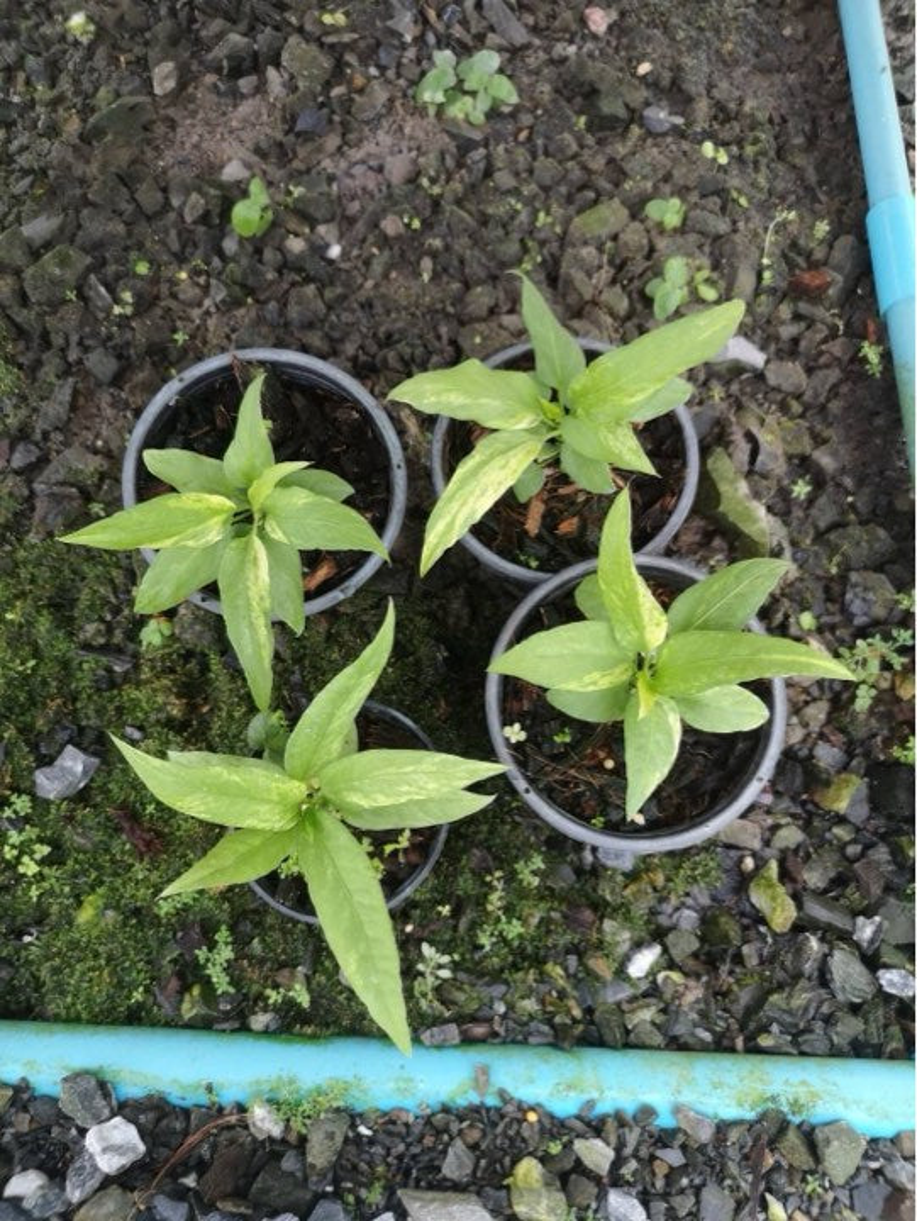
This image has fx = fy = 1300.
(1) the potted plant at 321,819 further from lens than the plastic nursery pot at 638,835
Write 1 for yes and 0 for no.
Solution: 0
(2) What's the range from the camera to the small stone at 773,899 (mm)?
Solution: From the viewpoint of this photo, the small stone at 773,899 is 614mm away.
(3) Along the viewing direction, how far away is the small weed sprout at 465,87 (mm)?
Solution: The small weed sprout at 465,87 is at a depth of 652mm.
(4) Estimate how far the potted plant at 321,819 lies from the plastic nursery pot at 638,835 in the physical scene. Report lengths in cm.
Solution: distance from the plastic nursery pot at 638,835 to the potted plant at 321,819 is roughly 16.9cm
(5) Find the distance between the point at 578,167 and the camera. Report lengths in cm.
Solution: The point at 578,167 has a depth from the camera of 65.4cm.
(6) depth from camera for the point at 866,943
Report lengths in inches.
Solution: The distance from the camera to the point at 866,943 is 24.4in.
